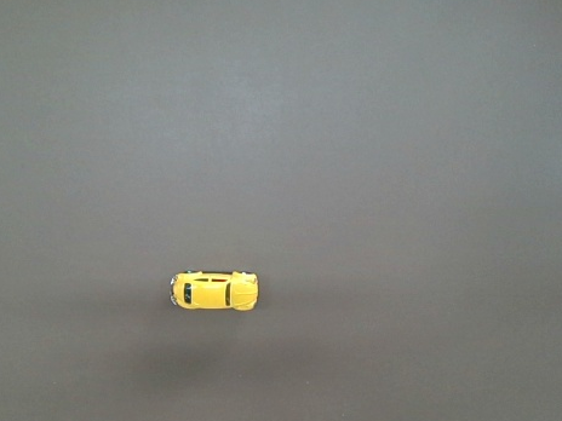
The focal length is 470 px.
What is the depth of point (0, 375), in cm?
62.5
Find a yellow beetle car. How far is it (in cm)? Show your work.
Location: (196, 289)
Endpoints: (171, 290), (257, 290)
Size in pixels = 257 - 171 = 86 px
True size ≈ 10.6 cm
Depth = focal length · true size / size in pixels = 470 · 10.6 / 86 = 57.9 cm
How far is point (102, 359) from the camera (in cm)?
62.1
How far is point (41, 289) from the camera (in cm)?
60.3
